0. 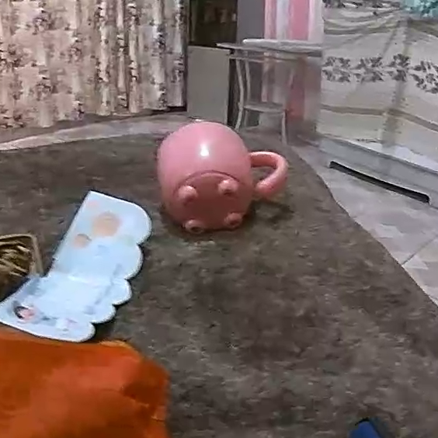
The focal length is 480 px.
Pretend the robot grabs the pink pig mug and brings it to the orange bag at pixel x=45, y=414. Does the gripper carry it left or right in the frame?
left
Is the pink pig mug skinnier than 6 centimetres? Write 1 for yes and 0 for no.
0
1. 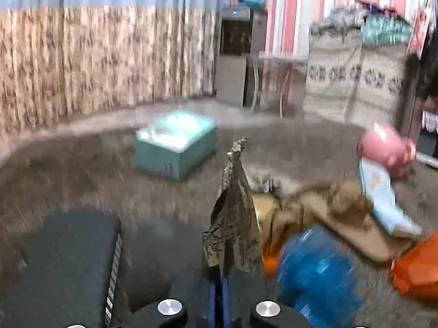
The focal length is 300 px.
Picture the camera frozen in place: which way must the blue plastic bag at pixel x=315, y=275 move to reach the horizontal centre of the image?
left
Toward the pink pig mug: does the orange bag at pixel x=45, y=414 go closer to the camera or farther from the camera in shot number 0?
farther
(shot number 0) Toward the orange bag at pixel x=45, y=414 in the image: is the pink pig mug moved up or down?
down
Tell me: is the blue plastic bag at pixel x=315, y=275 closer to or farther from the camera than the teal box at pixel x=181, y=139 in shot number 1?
closer
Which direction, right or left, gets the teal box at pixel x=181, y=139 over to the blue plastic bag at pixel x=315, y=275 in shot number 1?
right
